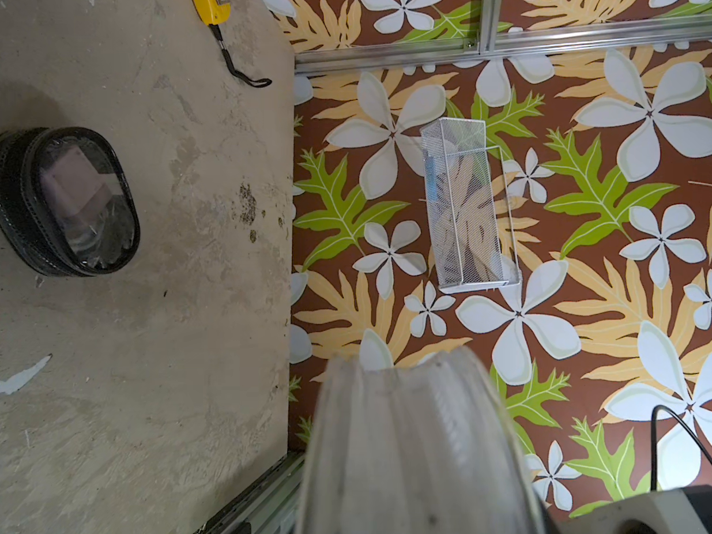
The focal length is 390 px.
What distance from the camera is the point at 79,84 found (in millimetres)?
352

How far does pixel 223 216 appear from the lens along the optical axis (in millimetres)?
541

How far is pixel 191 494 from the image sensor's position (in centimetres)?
47.7

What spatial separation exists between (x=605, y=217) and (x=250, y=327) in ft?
2.079

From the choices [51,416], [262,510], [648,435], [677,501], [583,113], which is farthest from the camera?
[583,113]

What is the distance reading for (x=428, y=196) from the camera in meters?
0.675

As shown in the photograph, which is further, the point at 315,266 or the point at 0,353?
the point at 315,266

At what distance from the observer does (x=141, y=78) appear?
1.357 feet

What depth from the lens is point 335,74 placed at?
837 mm

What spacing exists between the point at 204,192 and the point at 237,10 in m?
0.274

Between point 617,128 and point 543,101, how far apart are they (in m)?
0.150

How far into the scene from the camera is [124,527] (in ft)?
1.283

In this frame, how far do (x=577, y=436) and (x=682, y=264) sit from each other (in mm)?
343

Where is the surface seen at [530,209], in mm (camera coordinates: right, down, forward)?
(333, -103, 691)

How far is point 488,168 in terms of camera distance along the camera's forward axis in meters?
0.717

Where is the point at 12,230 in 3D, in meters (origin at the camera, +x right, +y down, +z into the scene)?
(-0.222, -0.024, 0.298)

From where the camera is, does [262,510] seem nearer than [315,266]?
Yes

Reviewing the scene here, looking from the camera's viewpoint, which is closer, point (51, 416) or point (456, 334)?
point (51, 416)

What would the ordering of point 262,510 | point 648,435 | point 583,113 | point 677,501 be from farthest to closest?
point 583,113 > point 648,435 > point 677,501 > point 262,510

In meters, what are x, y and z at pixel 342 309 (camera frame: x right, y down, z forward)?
(-0.020, 0.077, 0.780)

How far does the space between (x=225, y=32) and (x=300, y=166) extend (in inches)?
12.11

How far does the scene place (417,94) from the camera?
783 millimetres

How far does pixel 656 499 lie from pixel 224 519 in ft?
1.720
